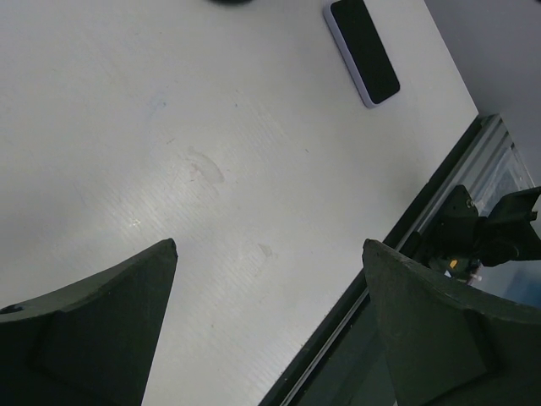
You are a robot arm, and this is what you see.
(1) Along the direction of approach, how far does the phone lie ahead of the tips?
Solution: 39.4 cm
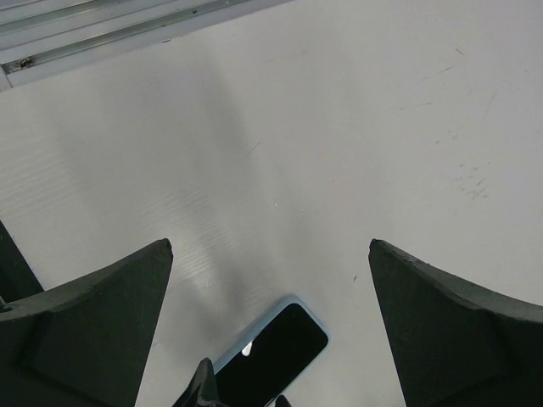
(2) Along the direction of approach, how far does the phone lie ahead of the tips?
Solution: 3.0 cm
